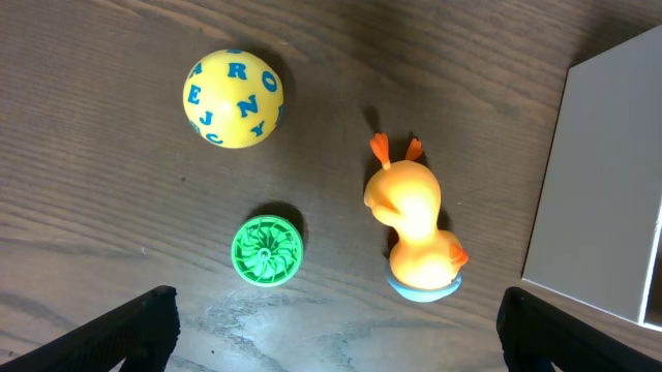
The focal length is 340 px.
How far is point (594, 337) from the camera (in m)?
0.066
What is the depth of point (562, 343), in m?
0.071
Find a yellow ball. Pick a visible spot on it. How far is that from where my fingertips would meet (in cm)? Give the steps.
Where the fingertips would meet: at (329, 305), depth ≈ 9.5 cm
Yellow ball: at (233, 87), depth ≈ 20.2 cm
Forward = object depth - fingertip depth = 20.2 - 9.5 = 10.7 cm
Right of the fingertips ≈ -5.9 cm
Down from the fingertips ≈ -9.4 cm
Total distance = √(forward² + right² + down²) = √(10.7² + (-5.9)² + (-9.4)²) = 15.4 cm
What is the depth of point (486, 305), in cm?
27.8
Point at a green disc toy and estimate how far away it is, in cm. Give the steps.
Location: (267, 243)
Edge pixels: (267, 215), (267, 286)
Size in the image = 286 - 215 = 71 px
True size ≈ 5.1 cm
Depth = focal length · true size / size in the image = 340 · 5.1 / 71 = 24.4 cm
